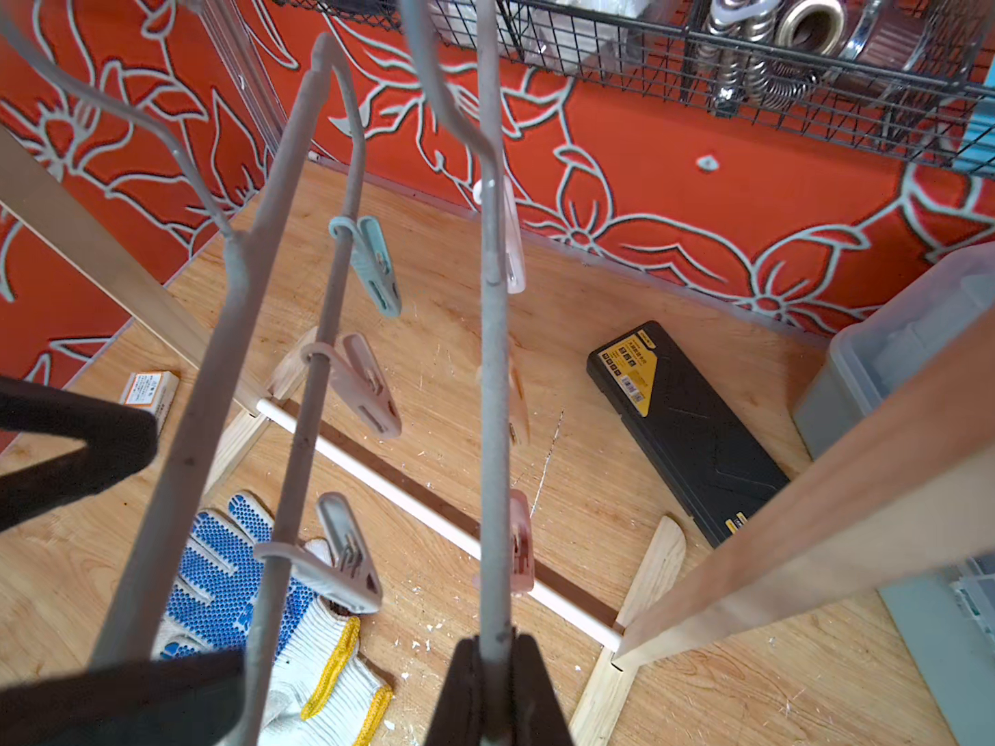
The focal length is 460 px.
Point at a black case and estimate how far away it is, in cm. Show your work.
Location: (717, 468)
Edges: (647, 455), (720, 397)
Size in the image = √((720 − 647)² + (455 − 397)²) = 93 px
Physical size ≈ 9.3 cm
Distance from the camera = focal length × physical size ÷ size in the image = 460 × 9.3 ÷ 93 = 46.0 cm
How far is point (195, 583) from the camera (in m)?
0.423
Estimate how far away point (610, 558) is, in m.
0.418
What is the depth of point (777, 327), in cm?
52.1
